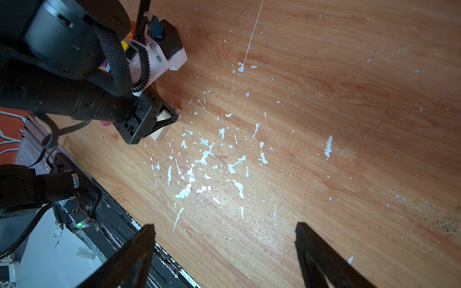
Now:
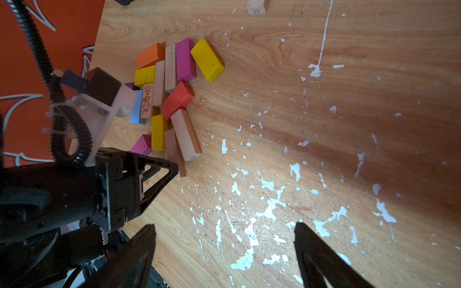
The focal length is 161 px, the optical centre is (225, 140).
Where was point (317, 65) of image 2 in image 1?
[242, 64]
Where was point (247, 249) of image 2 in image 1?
[187, 184]
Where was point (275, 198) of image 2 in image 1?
[208, 150]
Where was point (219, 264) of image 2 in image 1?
[168, 195]
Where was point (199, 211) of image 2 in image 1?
[157, 160]
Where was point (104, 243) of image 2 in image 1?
[75, 187]
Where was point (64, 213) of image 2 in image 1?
moved
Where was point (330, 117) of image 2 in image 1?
[245, 99]
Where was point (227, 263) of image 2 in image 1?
[173, 194]
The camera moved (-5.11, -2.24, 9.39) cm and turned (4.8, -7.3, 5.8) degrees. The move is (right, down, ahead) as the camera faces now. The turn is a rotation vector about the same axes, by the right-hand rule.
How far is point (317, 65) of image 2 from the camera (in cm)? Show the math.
In image 1: (242, 64)
Lens distortion: small, but non-square pixels can throw off triangulation
Estimated depth ≈ 18.2 cm
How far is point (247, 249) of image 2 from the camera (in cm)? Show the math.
In image 1: (187, 184)
Lens distortion: small, but non-square pixels can throw off triangulation
Estimated depth ≈ 20.4 cm
